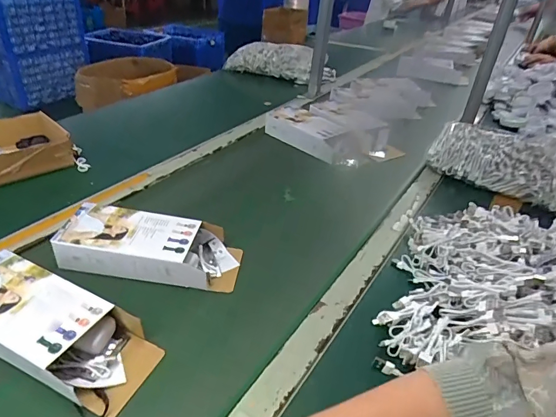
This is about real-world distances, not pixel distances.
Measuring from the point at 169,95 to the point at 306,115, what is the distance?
0.564 metres

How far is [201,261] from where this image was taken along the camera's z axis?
0.589 meters

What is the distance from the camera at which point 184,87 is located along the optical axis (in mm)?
1348

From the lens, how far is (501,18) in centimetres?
83.2

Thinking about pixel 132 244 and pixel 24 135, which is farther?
pixel 24 135

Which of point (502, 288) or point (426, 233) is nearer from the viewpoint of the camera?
point (502, 288)

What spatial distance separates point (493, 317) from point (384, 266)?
17.1 cm

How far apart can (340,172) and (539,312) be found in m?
0.517

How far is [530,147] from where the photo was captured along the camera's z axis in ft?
2.597

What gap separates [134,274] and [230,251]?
14.7 centimetres

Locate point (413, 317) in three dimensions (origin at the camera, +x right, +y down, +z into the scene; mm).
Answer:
(166, 135, 509)

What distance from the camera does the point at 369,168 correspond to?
90.1cm

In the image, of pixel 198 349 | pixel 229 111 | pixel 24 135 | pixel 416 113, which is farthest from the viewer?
pixel 229 111

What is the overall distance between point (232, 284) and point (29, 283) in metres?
0.255

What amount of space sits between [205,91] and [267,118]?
518 mm

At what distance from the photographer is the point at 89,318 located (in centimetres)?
43.6

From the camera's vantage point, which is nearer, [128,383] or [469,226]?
[128,383]

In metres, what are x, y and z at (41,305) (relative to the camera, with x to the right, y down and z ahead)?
(-0.269, 0.111, 0.442)

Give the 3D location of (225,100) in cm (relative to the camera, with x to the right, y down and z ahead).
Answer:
(-18.9, -38.1, 141.5)

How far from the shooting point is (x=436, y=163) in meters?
0.871

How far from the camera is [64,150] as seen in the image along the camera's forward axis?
2.519ft

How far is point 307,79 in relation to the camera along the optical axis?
132.9 cm

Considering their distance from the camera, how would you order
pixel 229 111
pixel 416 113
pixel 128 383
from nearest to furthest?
1. pixel 128 383
2. pixel 416 113
3. pixel 229 111
